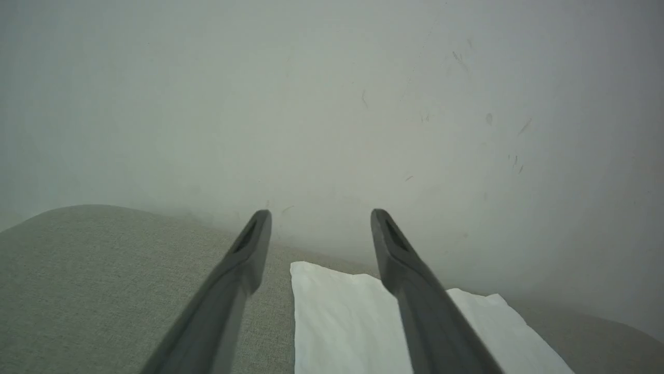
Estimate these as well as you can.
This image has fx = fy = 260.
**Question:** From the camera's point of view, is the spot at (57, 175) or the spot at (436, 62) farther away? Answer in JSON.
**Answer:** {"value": "spot at (57, 175)"}

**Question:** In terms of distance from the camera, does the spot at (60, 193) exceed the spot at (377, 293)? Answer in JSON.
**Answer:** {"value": true}

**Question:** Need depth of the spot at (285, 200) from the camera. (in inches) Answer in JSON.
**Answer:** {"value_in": 18.8}

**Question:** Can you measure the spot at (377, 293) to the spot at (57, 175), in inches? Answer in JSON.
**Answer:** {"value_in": 25.4}

